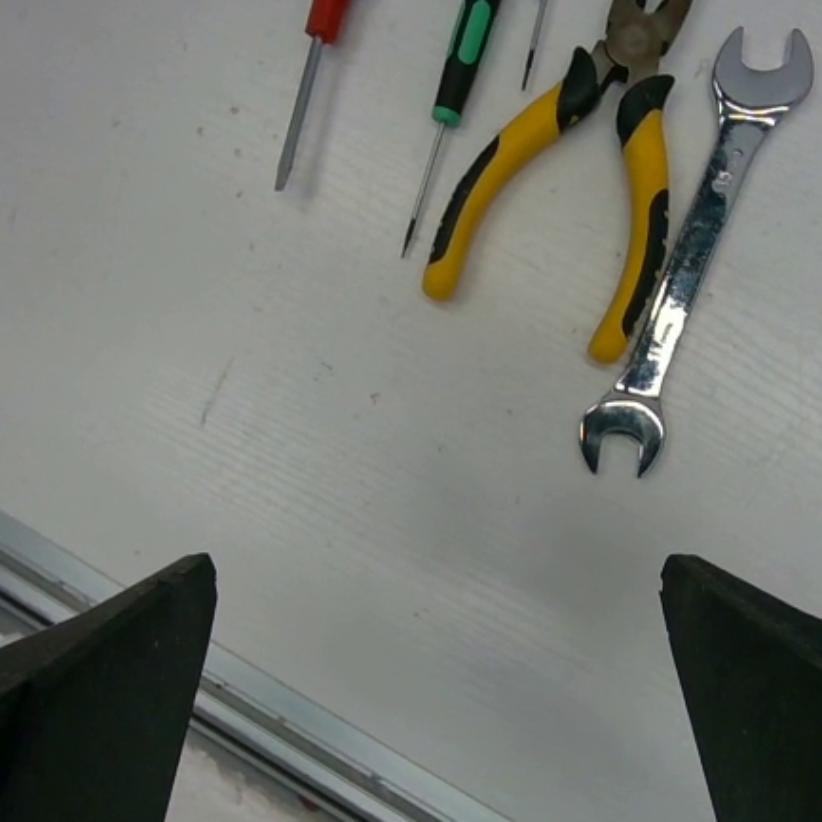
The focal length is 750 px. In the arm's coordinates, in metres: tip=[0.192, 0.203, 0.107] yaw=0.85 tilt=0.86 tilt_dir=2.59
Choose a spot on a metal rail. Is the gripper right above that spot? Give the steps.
Metal rail: at (304, 729)
Spot straight below the gripper: (503, 526)
Offset right in the image: about -0.078 m
Offset up in the image: about -0.081 m
Image right, in the arm's axes = (cos(yaw), sin(yaw)) = (cos(0.85), sin(0.85)) = (0.660, 0.751)
Image up, in the arm's axes = (-sin(yaw), cos(yaw)) = (-0.751, 0.660)
Move = offset right * image right + offset up * image up = -0.078 * (0.660, 0.751) + (-0.081) * (-0.751, 0.660) = (0.009, -0.112) m
Goal = tip + move = (0.192, 0.203) + (0.009, -0.112) = (0.201, 0.091) m
Distance to move = sqrt(0.009^2 + (-0.112)^2) = 0.112 m
Lined up (within 0.02 m)? 0.112 >= 0.02, so no
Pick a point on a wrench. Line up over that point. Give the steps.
Wrench: at (699, 228)
Spot straight below the gripper: (503, 526)
Offset right in the image: about 0.067 m
Offset up in the image: about 0.101 m
Image right, in the arm's axes = (cos(yaw), sin(yaw)) = (cos(0.85), sin(0.85)) = (0.660, 0.751)
Image up, in the arm's axes = (-sin(yaw), cos(yaw)) = (-0.751, 0.660)
Move = offset right * image right + offset up * image up = 0.067 * (0.660, 0.751) + 0.101 * (-0.751, 0.660) = (-0.032, 0.117) m
Goal = tip + move = (0.192, 0.203) + (-0.032, 0.117) = (0.160, 0.320) m
Distance to move = sqrt((-0.032)^2 + 0.117^2) = 0.121 m
Lined up before the move (within 0.02 m)? 0.121 >= 0.02, so no
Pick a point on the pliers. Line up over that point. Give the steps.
Pliers: at (644, 156)
Spot straight below the gripper: (503, 526)
Offset right in the image: about 0.050 m
Offset up in the image: about 0.122 m
Image right, in the arm's axes = (cos(yaw), sin(yaw)) = (cos(0.85), sin(0.85)) = (0.660, 0.751)
Image up, in the arm's axes = (-sin(yaw), cos(yaw)) = (-0.751, 0.660)
Move = offset right * image right + offset up * image up = 0.050 * (0.660, 0.751) + 0.122 * (-0.751, 0.660) = (-0.059, 0.118) m
Goal = tip + move = (0.192, 0.203) + (-0.059, 0.118) = (0.133, 0.321) m
Distance to move = sqrt((-0.059)^2 + 0.118^2) = 0.132 m
Lined up before the move (within 0.02 m)? 0.132 >= 0.02, so no
